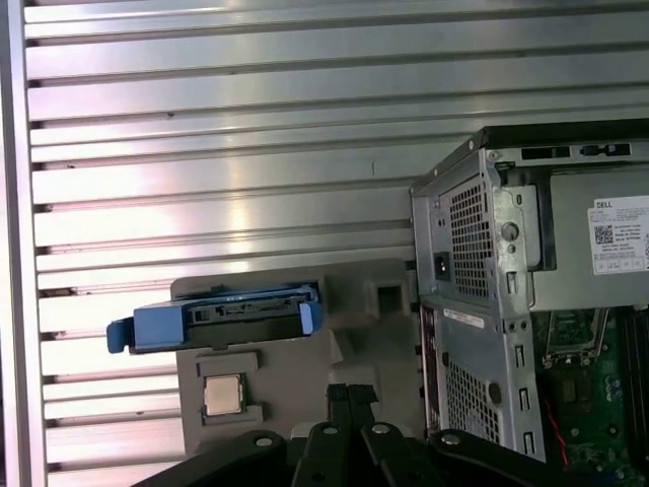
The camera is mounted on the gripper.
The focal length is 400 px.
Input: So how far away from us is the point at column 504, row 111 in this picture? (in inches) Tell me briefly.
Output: The depth is 15.4 in.
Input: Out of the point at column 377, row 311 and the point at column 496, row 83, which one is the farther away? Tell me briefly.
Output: It would be the point at column 496, row 83.
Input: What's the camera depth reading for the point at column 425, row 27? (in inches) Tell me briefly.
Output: It's 15.4 in away.
